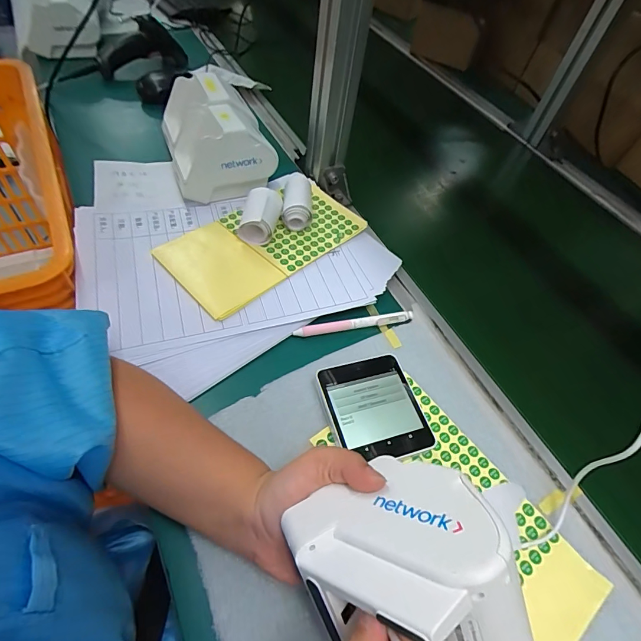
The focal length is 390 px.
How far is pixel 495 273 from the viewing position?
0.793 m

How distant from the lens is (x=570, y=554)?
31.2cm

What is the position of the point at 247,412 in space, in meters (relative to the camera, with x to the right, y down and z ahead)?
(-0.066, 0.083, 0.353)

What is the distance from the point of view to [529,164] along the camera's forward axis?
0.722 meters

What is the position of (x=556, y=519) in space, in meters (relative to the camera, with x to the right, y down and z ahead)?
(0.195, 0.164, 0.322)

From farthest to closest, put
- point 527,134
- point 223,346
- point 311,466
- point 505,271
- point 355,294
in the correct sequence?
point 505,271 > point 527,134 > point 355,294 > point 223,346 > point 311,466

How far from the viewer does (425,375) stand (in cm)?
39.9

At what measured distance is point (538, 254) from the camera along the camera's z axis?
0.737m

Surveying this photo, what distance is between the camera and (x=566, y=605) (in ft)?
0.952

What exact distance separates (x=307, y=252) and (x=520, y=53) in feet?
2.223

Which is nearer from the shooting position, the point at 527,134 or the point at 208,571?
the point at 208,571

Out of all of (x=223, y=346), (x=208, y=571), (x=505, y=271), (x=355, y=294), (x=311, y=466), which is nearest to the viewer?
(x=311, y=466)

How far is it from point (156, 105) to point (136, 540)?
654 mm

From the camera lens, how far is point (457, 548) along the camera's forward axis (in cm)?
18.4

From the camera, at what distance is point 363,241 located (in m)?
0.490

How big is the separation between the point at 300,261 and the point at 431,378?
7.71 inches

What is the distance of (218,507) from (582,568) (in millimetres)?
286

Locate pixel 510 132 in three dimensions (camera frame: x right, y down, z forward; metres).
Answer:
(0.359, -0.355, 0.738)

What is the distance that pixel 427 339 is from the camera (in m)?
0.425

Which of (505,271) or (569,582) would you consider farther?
(505,271)

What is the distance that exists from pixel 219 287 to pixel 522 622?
35.8 centimetres

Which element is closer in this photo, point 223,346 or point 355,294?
point 223,346

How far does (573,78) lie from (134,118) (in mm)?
706
